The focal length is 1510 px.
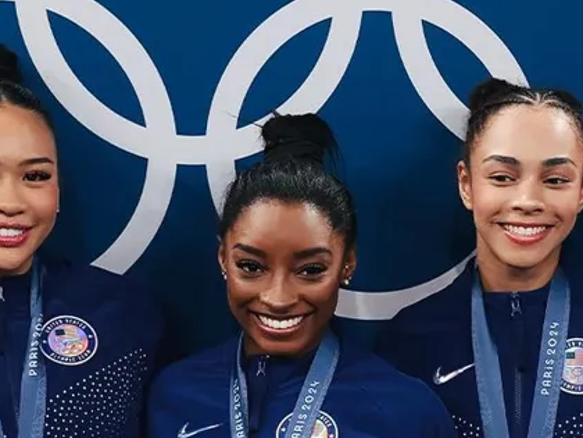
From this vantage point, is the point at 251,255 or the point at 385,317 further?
the point at 385,317

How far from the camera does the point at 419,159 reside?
4336 millimetres

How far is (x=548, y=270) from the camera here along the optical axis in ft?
12.9

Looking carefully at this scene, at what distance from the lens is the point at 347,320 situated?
436 centimetres

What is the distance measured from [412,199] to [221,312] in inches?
25.2

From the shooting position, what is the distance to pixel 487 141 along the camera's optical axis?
3907 mm

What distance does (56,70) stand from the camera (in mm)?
4271

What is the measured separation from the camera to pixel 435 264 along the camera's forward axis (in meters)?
4.36

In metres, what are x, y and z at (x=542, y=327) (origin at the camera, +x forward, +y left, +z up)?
(3.84, -0.63, -0.27)

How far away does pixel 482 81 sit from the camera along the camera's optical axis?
4.28 m

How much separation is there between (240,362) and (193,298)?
692 mm

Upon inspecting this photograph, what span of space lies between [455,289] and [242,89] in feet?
2.83

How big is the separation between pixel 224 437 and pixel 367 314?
0.90 meters

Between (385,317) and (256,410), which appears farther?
(385,317)

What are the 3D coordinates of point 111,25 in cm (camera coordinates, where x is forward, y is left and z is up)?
(428, 51, 55)

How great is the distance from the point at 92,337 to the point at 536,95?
132 cm

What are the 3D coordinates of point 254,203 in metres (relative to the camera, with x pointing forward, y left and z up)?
(3.61, 0.09, 0.04)

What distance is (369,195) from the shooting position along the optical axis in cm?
435

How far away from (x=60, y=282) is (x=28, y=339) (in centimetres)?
20

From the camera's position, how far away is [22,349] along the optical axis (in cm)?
380
